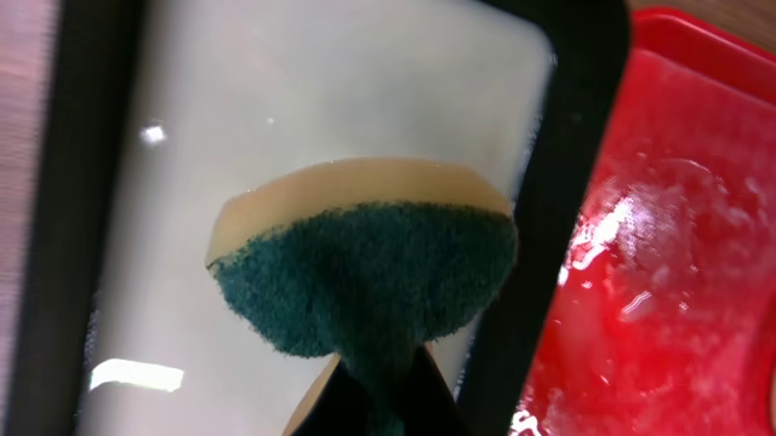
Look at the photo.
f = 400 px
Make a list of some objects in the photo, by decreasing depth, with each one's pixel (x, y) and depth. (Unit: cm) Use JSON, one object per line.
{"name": "red plastic tray", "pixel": [661, 321], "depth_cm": 23.6}
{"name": "white tray with black rim", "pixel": [160, 113], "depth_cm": 15.1}

